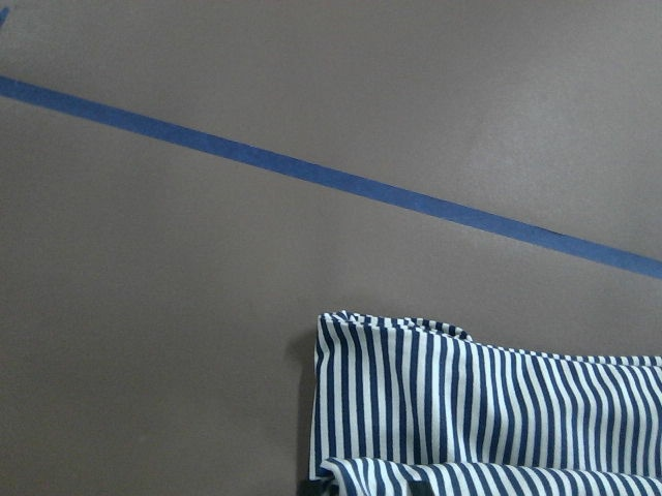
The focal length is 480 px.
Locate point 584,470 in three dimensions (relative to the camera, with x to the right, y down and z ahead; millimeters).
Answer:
(107, 93, 203)

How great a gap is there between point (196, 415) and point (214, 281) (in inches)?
2.32

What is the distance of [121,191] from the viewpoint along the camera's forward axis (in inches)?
9.01

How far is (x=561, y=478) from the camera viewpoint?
0.644 feet

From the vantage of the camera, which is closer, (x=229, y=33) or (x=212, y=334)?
(x=212, y=334)

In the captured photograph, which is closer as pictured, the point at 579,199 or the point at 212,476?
the point at 212,476

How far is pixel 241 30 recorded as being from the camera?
0.851 ft

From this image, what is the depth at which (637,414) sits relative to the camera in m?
0.21

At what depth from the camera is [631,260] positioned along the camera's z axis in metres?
0.25

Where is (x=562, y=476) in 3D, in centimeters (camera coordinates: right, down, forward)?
(9.5, 9.3, 19.7)

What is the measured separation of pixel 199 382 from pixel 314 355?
2.03 inches

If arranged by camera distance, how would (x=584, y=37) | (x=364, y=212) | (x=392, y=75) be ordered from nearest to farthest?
1. (x=364, y=212)
2. (x=392, y=75)
3. (x=584, y=37)

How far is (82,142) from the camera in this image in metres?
0.23

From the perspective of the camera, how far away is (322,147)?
246 millimetres

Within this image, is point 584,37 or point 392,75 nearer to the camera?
point 392,75

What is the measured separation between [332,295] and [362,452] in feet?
0.23

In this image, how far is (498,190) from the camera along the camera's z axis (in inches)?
9.81

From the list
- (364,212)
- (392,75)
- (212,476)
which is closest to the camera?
(212,476)

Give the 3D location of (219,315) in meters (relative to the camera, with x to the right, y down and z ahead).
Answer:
(-0.051, 0.029, 0.218)

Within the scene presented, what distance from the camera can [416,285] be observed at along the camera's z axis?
0.23 metres

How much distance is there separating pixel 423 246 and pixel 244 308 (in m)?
0.09

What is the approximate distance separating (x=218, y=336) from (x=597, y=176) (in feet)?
0.70

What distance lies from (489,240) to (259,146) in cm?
12.5
